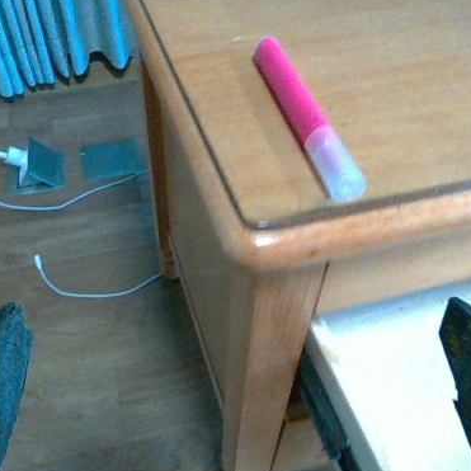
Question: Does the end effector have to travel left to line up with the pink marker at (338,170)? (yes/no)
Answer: No.

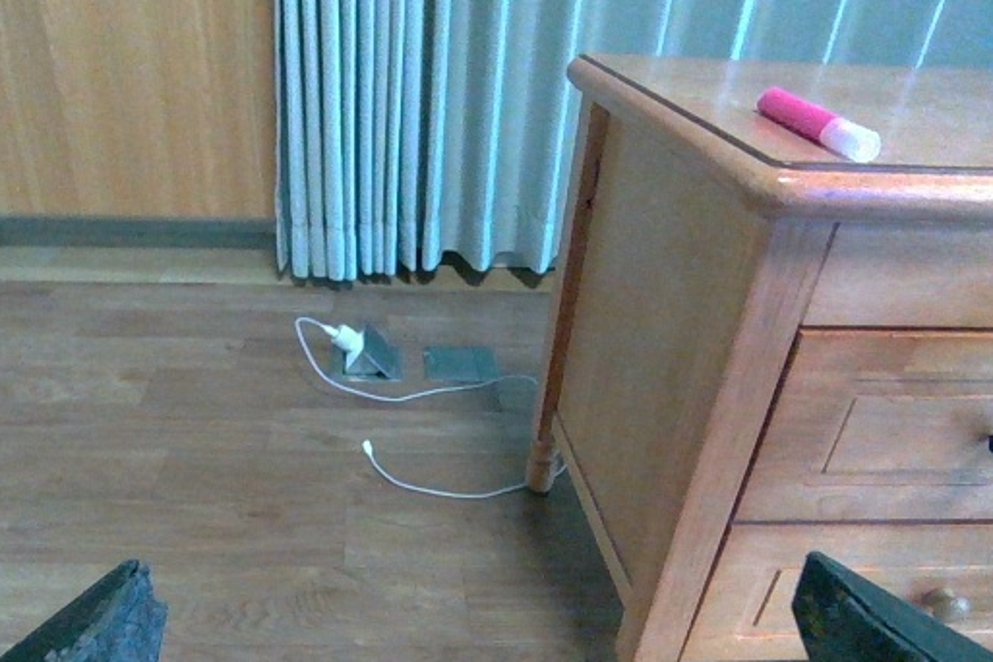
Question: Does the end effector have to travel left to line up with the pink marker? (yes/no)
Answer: No.

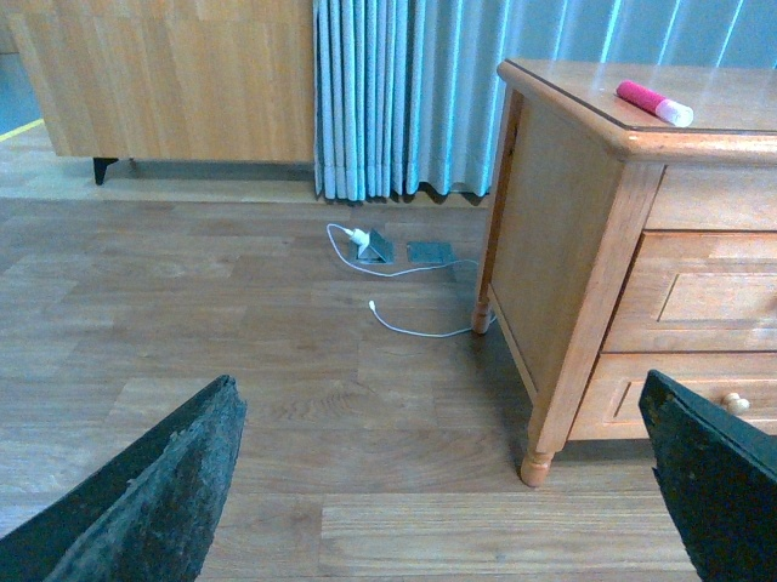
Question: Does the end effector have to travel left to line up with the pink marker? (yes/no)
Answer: No.

